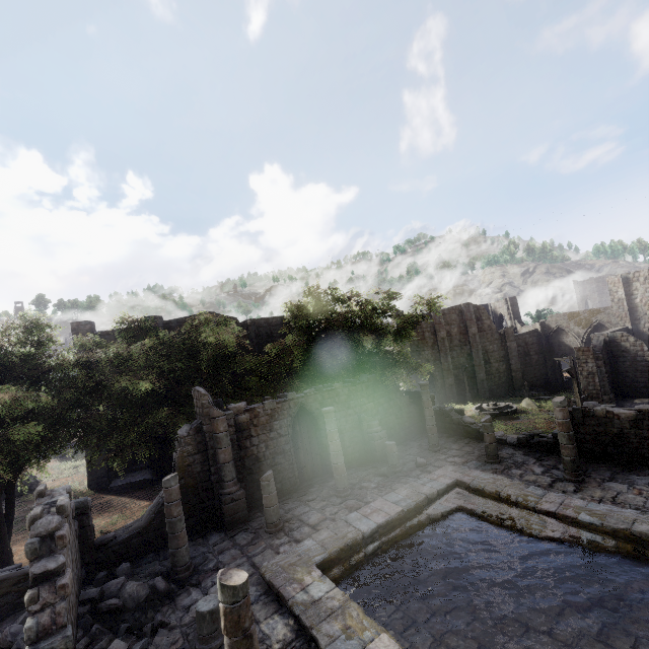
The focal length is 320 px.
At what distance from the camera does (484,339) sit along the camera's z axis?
139 ft

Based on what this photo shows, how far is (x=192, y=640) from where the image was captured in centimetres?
838

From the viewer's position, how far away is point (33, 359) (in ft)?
52.1

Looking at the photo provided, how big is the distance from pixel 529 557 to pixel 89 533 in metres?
14.7

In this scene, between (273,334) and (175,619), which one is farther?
(273,334)

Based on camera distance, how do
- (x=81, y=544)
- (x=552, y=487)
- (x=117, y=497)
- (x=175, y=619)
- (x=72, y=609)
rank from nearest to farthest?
(x=72, y=609) < (x=175, y=619) < (x=81, y=544) < (x=552, y=487) < (x=117, y=497)

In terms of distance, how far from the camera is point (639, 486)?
1213 centimetres

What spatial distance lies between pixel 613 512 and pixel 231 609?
39.5 feet

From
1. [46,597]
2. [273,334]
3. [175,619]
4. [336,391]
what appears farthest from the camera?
[273,334]

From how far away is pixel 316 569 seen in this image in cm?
984

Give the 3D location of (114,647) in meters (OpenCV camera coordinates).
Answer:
(-5.03, 7.73, 7.76)

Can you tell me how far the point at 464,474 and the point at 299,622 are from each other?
9.40 m

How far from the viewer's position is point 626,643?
6.91 m

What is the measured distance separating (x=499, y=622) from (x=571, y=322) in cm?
4324

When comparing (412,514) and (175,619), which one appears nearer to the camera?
(175,619)

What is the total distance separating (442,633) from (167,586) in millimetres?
8211

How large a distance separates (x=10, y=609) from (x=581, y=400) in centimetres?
3173

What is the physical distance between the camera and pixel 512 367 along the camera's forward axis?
4222 centimetres

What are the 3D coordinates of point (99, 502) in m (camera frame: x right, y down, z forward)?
(-14.85, 11.77, 21.45)

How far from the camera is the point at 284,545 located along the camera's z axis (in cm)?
1185

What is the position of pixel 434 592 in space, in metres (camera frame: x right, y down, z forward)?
(3.05, 7.43, 8.99)

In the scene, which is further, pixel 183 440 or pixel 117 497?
pixel 117 497

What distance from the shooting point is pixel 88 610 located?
9070 mm
